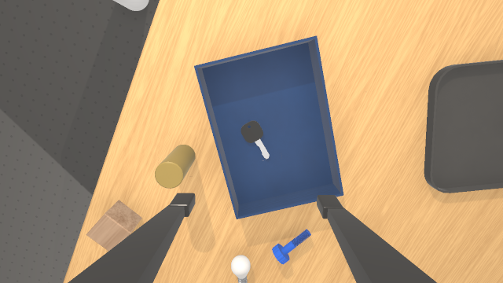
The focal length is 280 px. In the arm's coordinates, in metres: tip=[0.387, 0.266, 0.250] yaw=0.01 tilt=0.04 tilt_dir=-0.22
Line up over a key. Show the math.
Key: pixel (255, 135)
Where the gripper would land: (250, 136)
Offset right in the image ~ 0.005 m
Offset up in the image ~ 0.000 m
Image right, in the arm's axes = (cos(yaw), sin(yaw)) = (cos(0.01), sin(0.01)) = (1.000, 0.010)
Image up, in the arm's axes = (-sin(yaw), cos(yaw)) = (-0.010, 1.000)
Move = offset right * image right + offset up * image up = 0.005 * (1.000, 0.010) + 0.000 * (-0.010, 1.000) = (0.005, 0.000) m
Target = tip + move = (0.387, 0.266) + (0.005, 0.000) = (0.392, 0.266) m
Distance to move = sqrt(0.005**2 + 0.000**2) = 0.005 m
Already lined up (within 0.02 m)? 0.005 < 0.02, so yes
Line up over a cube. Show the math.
Cube: pixel (114, 226)
Where the gripper would land: (250, 136)
Offset right in the image ~ -0.155 m
Offset up in the image ~ -0.098 m
Image right, in the arm's axes = (cos(yaw), sin(yaw)) = (cos(0.01), sin(0.01)) = (1.000, 0.010)
Image up, in the arm's axes = (-sin(yaw), cos(yaw)) = (-0.010, 1.000)
Move = offset right * image right + offset up * image up = -0.155 * (1.000, 0.010) + (-0.098) * (-0.010, 1.000) = (-0.154, -0.100) m
Target = tip + move = (0.387, 0.266) + (-0.154, -0.100) = (0.233, 0.166) m
Distance to move = sqrt((-0.154)**2 + (-0.100)**2) = 0.184 m
Already lined up (within 0.02 m)? 0.184 >= 0.02, so no
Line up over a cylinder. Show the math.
Cylinder: pixel (174, 167)
Where the gripper would land: (250, 136)
Offset right in the image ~ -0.073 m
Offset up in the image ~ -0.017 m
Image right, in the arm's axes = (cos(yaw), sin(yaw)) = (cos(0.01), sin(0.01)) = (1.000, 0.010)
Image up, in the arm's axes = (-sin(yaw), cos(yaw)) = (-0.010, 1.000)
Move = offset right * image right + offset up * image up = -0.073 * (1.000, 0.010) + (-0.017) * (-0.010, 1.000) = (-0.073, -0.018) m
Target = tip + move = (0.387, 0.266) + (-0.073, -0.018) = (0.314, 0.248) m
Distance to move = sqrt((-0.073)**2 + (-0.018)**2) = 0.075 m
Already lined up (within 0.02 m)? 0.075 >= 0.02, so no
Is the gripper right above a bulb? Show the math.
Bulb: pixel (240, 267)
Where the gripper would land: (250, 136)
Offset right in the image ~ -0.012 m
Offset up in the image ~ -0.165 m
Image right, in the arm's axes = (cos(yaw), sin(yaw)) = (cos(0.01), sin(0.01)) = (1.000, 0.010)
Image up, in the arm's axes = (-sin(yaw), cos(yaw)) = (-0.010, 1.000)
Move = offset right * image right + offset up * image up = -0.012 * (1.000, 0.010) + (-0.165) * (-0.010, 1.000) = (-0.010, -0.165) m
Target = tip + move = (0.387, 0.266) + (-0.010, -0.165) = (0.377, 0.101) m
Distance to move = sqrt((-0.010)**2 + (-0.165)**2) = 0.165 m
Lined up (within 0.02 m)? 0.165 >= 0.02, so no
